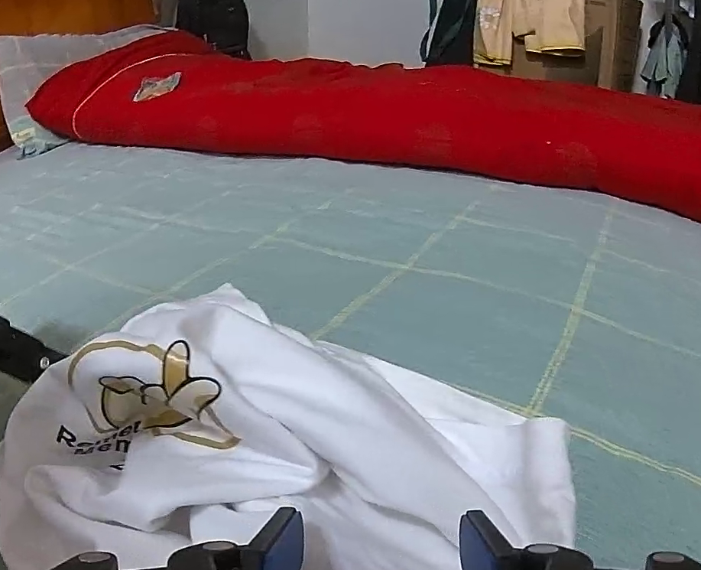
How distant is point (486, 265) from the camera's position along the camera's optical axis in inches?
20.05

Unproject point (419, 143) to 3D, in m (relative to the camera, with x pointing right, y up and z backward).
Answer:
(0.093, 0.200, -0.776)

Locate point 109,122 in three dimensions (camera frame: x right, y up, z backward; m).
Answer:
(-0.492, 0.350, -1.072)

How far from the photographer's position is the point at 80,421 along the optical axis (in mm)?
183

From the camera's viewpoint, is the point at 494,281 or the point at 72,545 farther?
the point at 494,281

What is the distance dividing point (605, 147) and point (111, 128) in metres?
0.913

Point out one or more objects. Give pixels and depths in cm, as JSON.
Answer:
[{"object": "checked bed", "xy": [478, 293], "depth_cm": 46.2}]

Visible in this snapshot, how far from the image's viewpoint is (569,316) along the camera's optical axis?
1.415ft

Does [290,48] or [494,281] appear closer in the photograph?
[494,281]

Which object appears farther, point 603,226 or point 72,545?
point 603,226

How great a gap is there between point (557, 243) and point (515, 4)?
56.37 inches

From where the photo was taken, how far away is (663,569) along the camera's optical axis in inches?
2.90

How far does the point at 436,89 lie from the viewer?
0.841m

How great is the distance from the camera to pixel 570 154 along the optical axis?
0.691 meters

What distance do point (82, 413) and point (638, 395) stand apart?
32.7 cm

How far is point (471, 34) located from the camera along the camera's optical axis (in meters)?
1.770

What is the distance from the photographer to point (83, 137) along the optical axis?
1.135 m

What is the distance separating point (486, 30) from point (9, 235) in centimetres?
158.3
